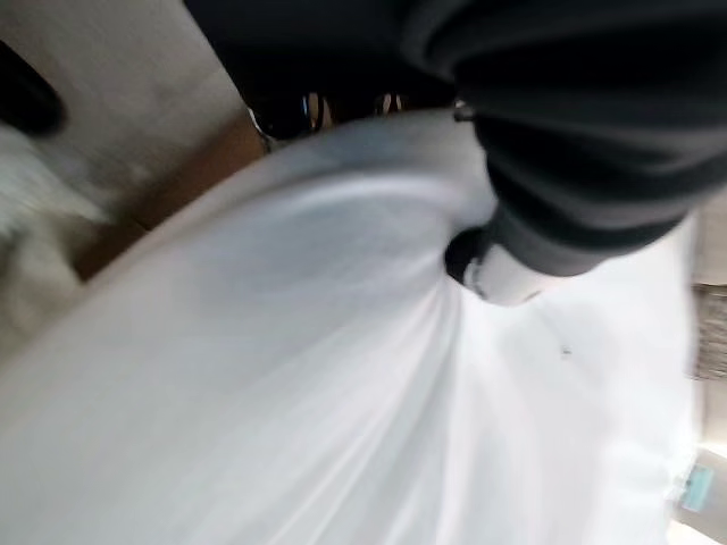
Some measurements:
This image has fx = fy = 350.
Pixel (93, 97) is it farther from camera than pixel (95, 508)? (Y/N) Answer: Y.
does pixel (30, 379) sit further than 50 millimeters away from the lens
(Y/N) Answer: Y.
what is distance of pixel (402, 195) to the camera Answer: It's 118 millimeters away.
How far is pixel (95, 508) away from pixel (93, 97)? Answer: 626 millimeters
Tell me the distance from the viewpoint to pixel (272, 402). Answer: Approximately 112 millimeters.
Are the camera and pixel (300, 338) separated by more than 200 millimeters? (Y/N) Answer: N.
Tell me the distance between the camera and pixel (369, 172). Answer: I'd estimate 116 millimeters.
How far apart are pixel (272, 402) and pixel (402, 195) in real space, point to point? Answer: I'd say 79 millimeters.
